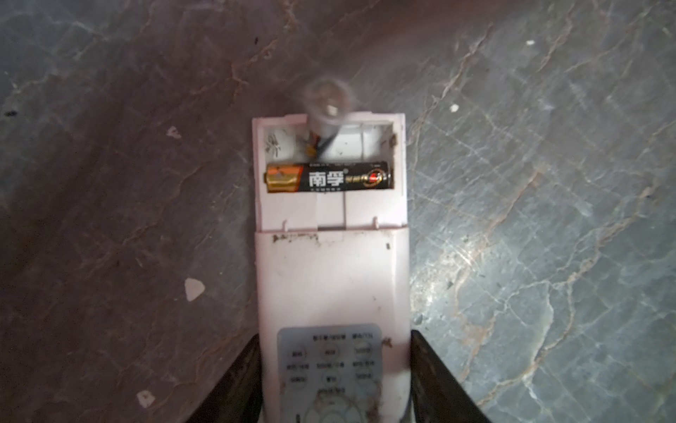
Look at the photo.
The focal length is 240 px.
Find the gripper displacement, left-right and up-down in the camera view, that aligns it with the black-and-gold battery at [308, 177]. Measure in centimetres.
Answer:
left 0.8 centimeters, up 6.0 centimeters
